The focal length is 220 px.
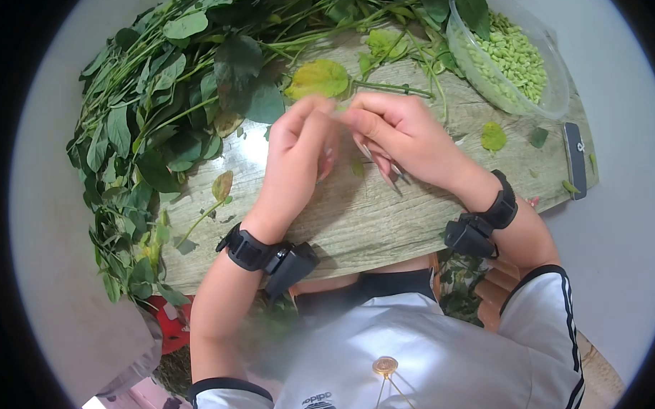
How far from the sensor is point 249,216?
20.1 centimetres

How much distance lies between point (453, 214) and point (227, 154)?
0.295 metres

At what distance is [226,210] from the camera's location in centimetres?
26.5

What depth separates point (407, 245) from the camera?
0.245 metres

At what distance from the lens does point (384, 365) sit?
20.7 cm

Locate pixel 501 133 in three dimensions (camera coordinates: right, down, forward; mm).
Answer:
(235, -100, 219)

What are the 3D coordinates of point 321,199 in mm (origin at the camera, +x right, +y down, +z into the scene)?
(-7, -6, 253)

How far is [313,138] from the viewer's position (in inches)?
6.47

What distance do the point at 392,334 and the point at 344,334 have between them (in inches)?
2.67

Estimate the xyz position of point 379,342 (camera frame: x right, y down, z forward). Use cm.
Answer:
(6.6, 18.4, 24.6)

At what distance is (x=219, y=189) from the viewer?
0.263m

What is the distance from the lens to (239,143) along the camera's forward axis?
259 millimetres

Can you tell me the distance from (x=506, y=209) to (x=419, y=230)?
0.107 meters

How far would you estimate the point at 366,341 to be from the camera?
0.252 meters

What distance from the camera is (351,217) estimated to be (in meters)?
0.251

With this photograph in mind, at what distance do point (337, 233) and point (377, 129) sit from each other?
130 millimetres
